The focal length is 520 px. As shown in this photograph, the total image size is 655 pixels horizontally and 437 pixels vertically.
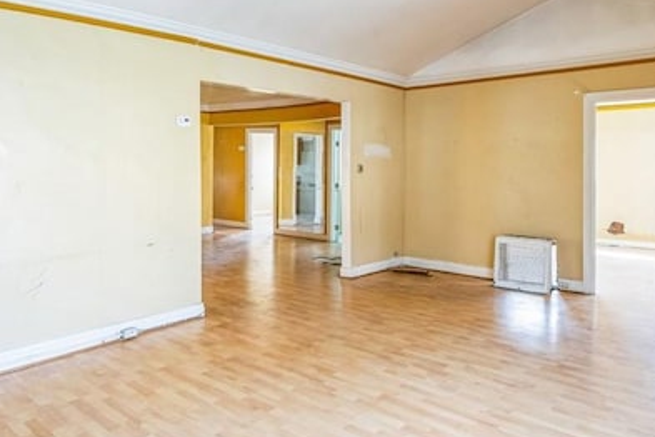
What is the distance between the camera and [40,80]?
11.6ft

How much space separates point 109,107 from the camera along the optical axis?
3.91 metres

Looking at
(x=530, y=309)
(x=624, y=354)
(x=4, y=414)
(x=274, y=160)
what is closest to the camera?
(x=4, y=414)

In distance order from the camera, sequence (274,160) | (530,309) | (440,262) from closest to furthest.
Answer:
(530,309) → (440,262) → (274,160)

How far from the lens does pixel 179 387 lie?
329 centimetres

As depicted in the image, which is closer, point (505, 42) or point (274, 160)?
point (505, 42)

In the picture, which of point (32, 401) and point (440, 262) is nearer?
point (32, 401)

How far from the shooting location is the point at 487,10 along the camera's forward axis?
18.1 ft

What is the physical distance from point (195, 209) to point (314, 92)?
192cm

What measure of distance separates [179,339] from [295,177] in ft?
22.7

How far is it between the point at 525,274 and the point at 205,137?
6.86m

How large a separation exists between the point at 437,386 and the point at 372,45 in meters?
3.72

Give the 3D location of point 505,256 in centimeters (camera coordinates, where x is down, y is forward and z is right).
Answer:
(41, 601, 203)

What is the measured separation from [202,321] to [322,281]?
6.22 ft

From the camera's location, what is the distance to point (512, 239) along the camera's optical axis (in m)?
5.97

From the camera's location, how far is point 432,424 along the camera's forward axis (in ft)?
9.32

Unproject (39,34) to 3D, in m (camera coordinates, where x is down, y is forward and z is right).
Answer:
(-1.29, 3.49, -2.01)

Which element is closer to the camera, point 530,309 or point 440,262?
point 530,309

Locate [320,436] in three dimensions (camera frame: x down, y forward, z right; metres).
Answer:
(1.09, 2.72, -0.04)

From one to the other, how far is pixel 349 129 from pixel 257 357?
3.24 metres

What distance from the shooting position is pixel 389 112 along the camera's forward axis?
6.70 meters

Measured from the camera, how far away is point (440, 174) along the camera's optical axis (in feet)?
22.1

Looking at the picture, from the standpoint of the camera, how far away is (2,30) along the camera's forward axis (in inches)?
131
